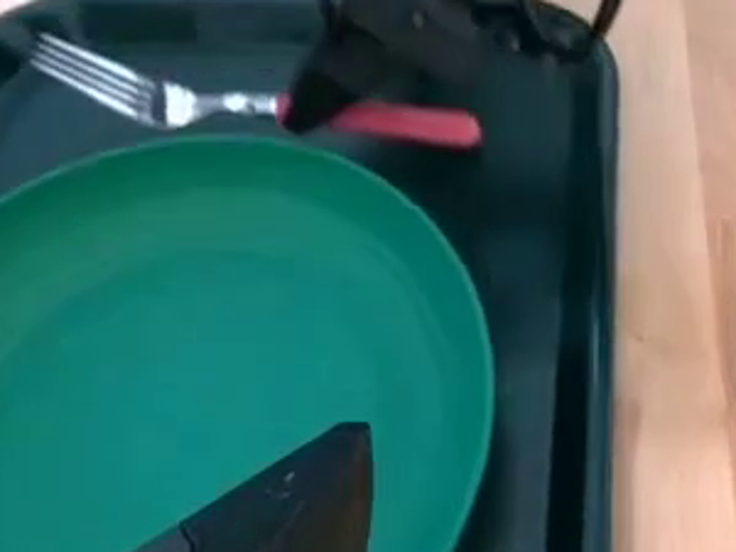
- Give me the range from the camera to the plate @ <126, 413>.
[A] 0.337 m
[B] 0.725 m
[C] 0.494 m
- A
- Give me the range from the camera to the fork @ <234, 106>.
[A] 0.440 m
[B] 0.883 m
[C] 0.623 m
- A
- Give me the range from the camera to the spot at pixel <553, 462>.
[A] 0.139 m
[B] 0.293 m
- B
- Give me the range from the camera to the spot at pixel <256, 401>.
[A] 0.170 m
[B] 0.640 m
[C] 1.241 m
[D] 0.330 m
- D
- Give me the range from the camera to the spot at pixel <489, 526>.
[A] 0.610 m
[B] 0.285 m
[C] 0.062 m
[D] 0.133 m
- B
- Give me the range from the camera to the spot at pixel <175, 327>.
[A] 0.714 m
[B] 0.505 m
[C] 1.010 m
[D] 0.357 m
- D
